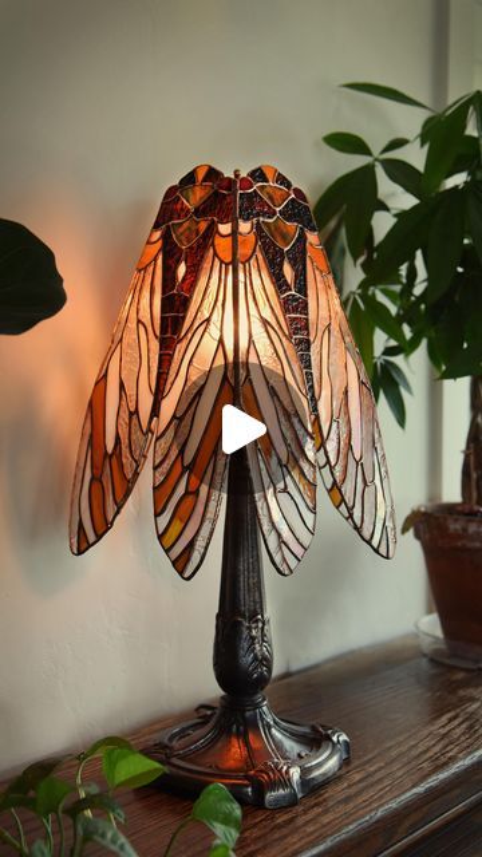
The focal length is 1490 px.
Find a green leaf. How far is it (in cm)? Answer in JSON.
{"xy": [445, 241], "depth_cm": 139.0}
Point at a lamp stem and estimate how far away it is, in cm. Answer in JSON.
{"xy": [241, 595], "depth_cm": 119.7}
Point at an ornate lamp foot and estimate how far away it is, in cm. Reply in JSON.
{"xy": [251, 754], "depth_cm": 117.5}
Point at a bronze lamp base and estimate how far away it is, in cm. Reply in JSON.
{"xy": [244, 679], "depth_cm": 119.0}
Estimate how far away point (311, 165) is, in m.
1.544
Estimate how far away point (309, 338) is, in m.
1.152
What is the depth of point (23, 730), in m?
1.259
